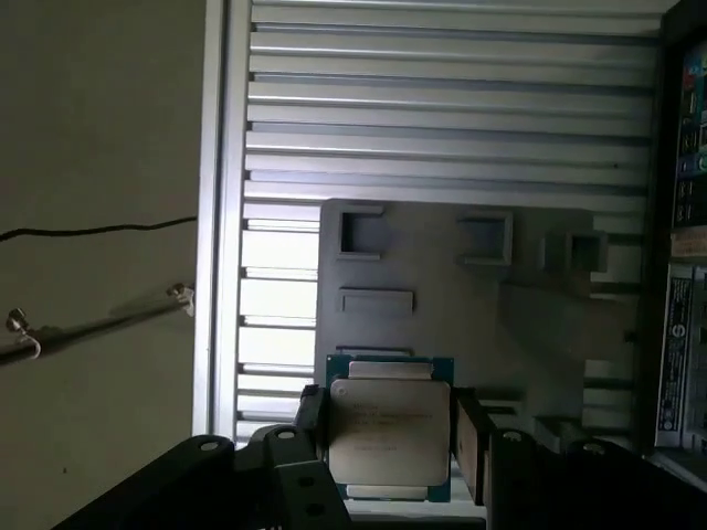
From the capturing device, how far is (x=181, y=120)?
116.9 centimetres

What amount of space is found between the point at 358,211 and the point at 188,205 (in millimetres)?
983

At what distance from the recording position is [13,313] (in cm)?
44.5

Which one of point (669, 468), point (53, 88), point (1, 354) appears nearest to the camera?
point (669, 468)

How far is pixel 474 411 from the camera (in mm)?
140

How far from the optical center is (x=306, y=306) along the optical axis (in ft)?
1.171

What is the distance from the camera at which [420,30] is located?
34.7 cm

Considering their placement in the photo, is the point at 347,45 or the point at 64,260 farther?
the point at 64,260

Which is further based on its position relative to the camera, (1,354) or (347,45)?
(1,354)

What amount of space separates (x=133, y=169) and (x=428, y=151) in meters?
1.069

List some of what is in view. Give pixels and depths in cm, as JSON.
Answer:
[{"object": "cpu", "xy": [389, 434], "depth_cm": 15.4}]

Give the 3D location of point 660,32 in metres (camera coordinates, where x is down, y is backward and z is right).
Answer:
(-0.186, -0.337, 0.238)

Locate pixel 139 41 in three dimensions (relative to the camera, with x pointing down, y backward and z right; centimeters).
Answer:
(-61.7, -116.3, -57.8)

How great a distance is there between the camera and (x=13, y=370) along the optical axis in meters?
1.197

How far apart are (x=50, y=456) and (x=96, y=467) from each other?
135mm

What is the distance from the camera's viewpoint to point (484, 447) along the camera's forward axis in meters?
0.122

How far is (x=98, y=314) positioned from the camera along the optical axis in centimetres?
118.8

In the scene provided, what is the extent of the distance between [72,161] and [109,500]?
4.427 ft
